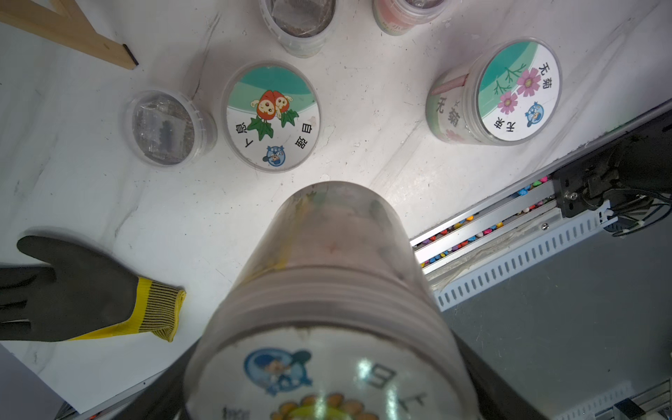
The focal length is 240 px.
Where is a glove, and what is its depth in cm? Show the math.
Position in the image: (82, 298)
Edges: (91, 338), (93, 251)
Size in pixels = √((93 − 91)² + (338 − 251)²) = 87 px
Real size ≈ 11.3 cm
Distance from the camera = focal length × real size / size in pixels = 240 × 11.3 / 87 = 31.2 cm
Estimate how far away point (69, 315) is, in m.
0.290
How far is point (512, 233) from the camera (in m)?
0.344
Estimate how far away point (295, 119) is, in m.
0.196
